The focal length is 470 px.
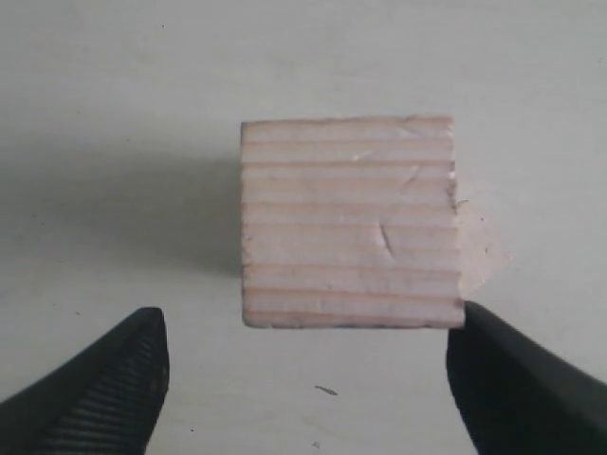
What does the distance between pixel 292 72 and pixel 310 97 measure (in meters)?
0.021

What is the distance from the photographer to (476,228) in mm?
261

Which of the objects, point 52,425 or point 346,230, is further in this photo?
point 346,230

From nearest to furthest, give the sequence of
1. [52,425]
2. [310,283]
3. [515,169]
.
1. [52,425]
2. [310,283]
3. [515,169]

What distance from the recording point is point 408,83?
0.304 m

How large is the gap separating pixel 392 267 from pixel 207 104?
0.241 metres

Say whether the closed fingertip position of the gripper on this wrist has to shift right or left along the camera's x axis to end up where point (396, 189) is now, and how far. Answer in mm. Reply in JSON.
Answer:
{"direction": "right", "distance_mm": 19}

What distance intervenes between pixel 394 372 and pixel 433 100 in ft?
0.568

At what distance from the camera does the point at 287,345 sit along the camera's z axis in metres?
0.296

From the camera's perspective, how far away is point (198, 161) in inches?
12.08

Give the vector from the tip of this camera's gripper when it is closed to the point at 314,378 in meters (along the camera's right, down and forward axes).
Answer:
(0.006, 0.072, 0.173)

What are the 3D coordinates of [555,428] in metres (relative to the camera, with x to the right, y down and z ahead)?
(0.040, 0.035, 0.074)

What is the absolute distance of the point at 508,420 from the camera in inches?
3.56

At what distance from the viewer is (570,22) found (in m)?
0.302

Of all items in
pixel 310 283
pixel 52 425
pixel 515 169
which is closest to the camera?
pixel 52 425

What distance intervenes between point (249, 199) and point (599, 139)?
0.917 feet

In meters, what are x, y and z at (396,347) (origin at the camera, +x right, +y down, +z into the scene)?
(0.059, 0.086, 0.292)

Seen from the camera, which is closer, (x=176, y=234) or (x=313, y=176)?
(x=313, y=176)

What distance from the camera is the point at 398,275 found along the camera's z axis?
0.097 meters

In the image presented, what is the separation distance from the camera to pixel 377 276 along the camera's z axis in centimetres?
9.7

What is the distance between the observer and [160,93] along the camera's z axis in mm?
312

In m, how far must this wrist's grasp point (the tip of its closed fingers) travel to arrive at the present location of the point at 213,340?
0.194

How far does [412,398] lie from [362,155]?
9.18 inches

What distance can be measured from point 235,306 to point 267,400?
6.1cm

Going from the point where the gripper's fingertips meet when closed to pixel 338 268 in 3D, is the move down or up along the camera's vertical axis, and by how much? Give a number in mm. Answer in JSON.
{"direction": "up", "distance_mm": 21}

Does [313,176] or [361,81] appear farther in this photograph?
[361,81]

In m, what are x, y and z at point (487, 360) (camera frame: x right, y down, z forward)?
(0.039, 0.031, 0.098)
